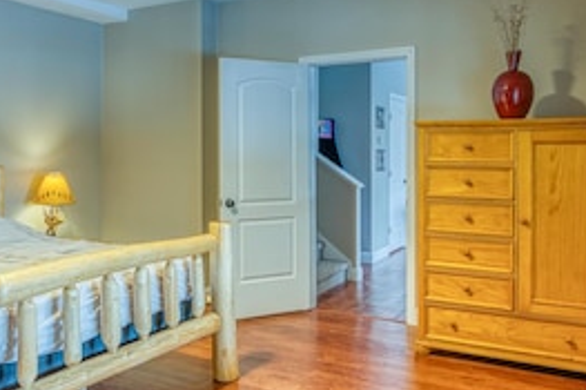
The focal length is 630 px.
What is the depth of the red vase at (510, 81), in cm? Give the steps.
Edges: (513, 49), (513, 119)
Real size: about 40.4 cm
Size in pixels = 119 - 49 = 70 px
Depth = focal length * real size / size in pixels = 630 * 40.4 / 70 = 363.6 cm
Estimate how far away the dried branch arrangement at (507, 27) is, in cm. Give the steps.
Edges: (509, 3), (509, 52)
Real size: about 30.5 cm
Size in pixels = 52 - 3 = 49 px
Depth = focal length * real size / size in pixels = 630 * 30.5 / 49 = 392.1 cm
